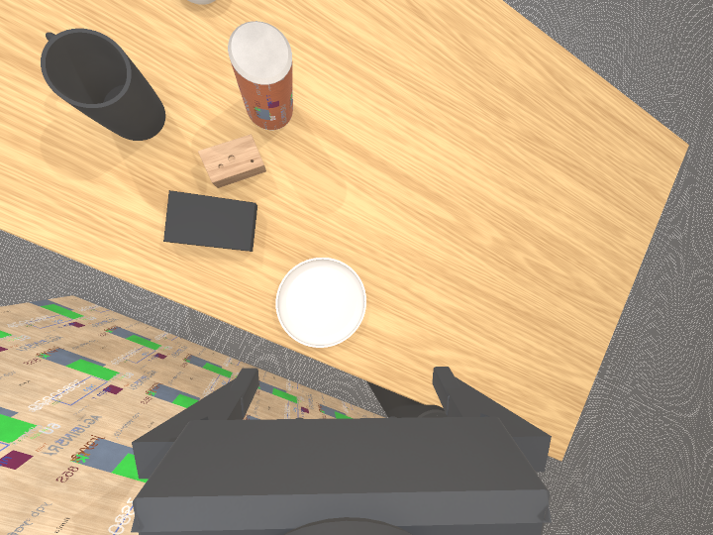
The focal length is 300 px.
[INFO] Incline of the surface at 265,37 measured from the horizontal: 0°
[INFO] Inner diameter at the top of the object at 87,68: 0.072 m
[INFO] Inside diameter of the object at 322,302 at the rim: 0.129 m
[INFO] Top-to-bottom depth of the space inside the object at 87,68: 0.087 m
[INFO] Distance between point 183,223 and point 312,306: 0.208 m
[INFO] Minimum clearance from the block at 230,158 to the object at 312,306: 0.141 m
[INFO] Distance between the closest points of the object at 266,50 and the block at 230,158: 0.023 m
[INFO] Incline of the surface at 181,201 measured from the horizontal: 0°
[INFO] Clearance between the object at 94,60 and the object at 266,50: 0.103 m
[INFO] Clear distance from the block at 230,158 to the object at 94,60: 0.063 m
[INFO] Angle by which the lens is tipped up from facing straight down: 12°
